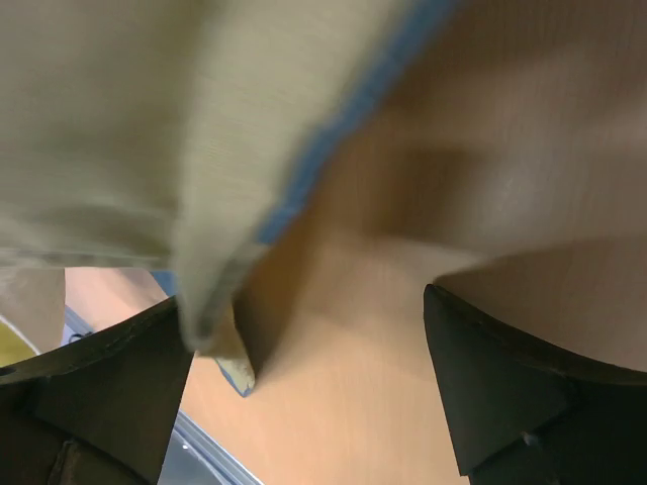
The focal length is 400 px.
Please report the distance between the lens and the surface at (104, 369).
The depth is 8.4 cm.
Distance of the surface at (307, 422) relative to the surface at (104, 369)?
About 21.1 cm, straight-line.
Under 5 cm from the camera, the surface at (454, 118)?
nope
